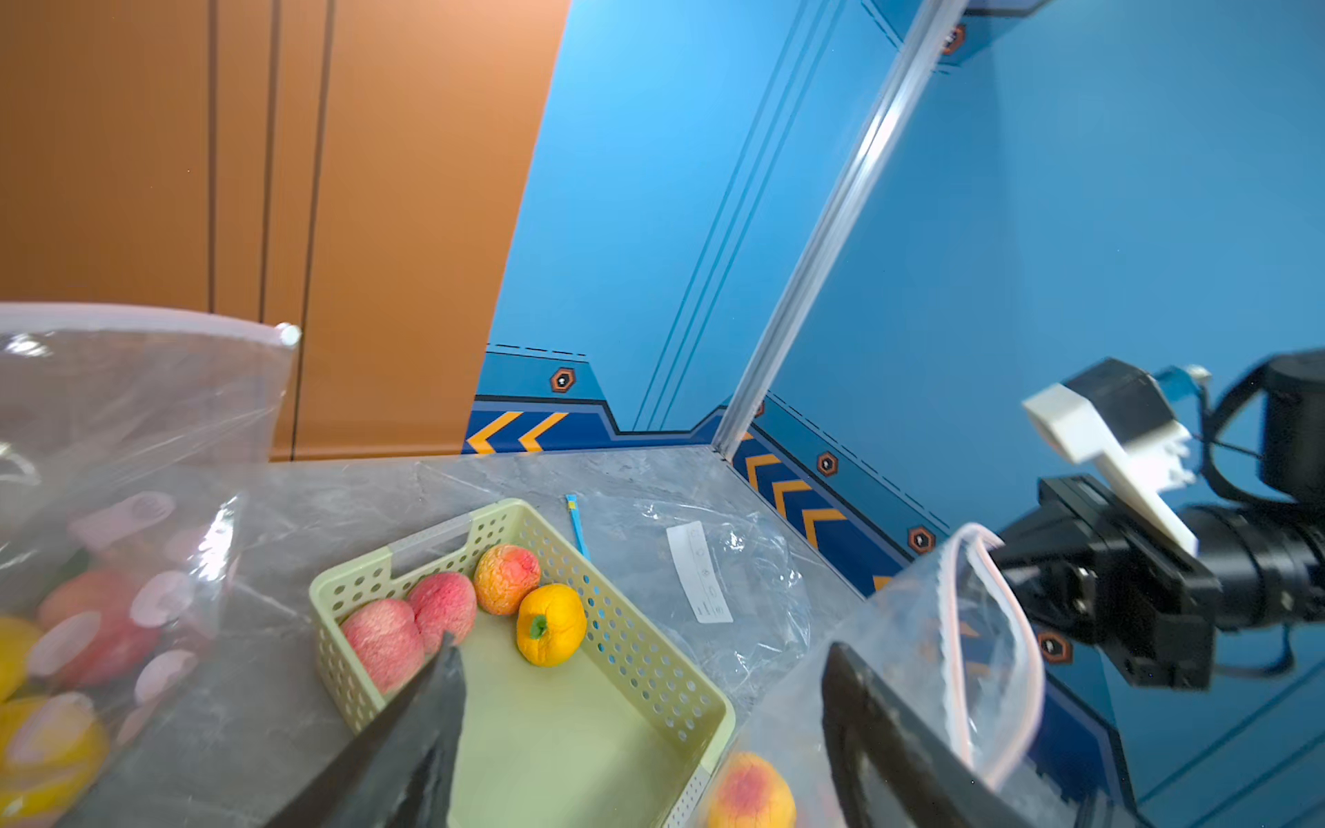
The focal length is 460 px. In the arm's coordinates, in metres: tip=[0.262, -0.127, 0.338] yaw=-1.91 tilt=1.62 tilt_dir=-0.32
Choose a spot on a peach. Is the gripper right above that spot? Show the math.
Peach: pixel (508, 573)
Going straight down, the gripper lands: below the image
Error right in the image ≈ -0.039 m
Error up in the image ≈ 0.281 m
Image right, in the arm's axes = (cos(yaw), sin(yaw)) = (cos(-1.91), sin(-1.91)) = (-0.333, -0.943)
Image up, in the arm's axes = (-sin(yaw), cos(yaw)) = (0.943, -0.333)
Move = error right · image right + error up · image up = -0.039 · (-0.333, -0.943) + 0.281 · (0.943, -0.333) = (0.278, -0.057) m
Target = tip + move = (0.262, -0.127) + (0.278, -0.057) = (0.540, -0.184) m
Distance to move = √(0.278² + (-0.057)²) = 0.284 m
Lined up (within 0.02 m)? 0.284 ≥ 0.02, so no
